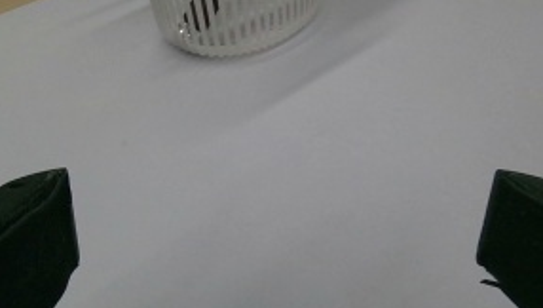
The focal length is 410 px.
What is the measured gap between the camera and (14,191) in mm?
77

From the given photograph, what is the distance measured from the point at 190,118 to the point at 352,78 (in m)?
0.10

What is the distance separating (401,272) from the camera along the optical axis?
17.1cm

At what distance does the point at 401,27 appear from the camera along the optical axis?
30.6 cm

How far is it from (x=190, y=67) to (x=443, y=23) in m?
0.18

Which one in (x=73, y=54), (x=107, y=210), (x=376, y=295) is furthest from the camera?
(x=73, y=54)

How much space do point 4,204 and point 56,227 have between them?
0.01m

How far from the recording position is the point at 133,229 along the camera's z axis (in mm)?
190

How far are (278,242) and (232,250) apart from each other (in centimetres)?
2.1

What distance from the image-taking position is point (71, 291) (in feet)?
0.55

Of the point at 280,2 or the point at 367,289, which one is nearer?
the point at 367,289

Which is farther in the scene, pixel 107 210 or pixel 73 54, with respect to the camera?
pixel 73 54

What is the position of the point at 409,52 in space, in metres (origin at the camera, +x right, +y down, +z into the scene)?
(0.091, -0.067, 0.284)

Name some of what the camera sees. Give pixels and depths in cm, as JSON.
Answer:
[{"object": "basket", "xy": [230, 2], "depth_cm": 25.7}]

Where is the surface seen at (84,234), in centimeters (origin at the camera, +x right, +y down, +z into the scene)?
(-8.9, 3.8, 18.9)

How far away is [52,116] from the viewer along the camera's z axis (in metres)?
0.25

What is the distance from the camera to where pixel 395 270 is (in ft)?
0.56

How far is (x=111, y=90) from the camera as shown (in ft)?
0.88
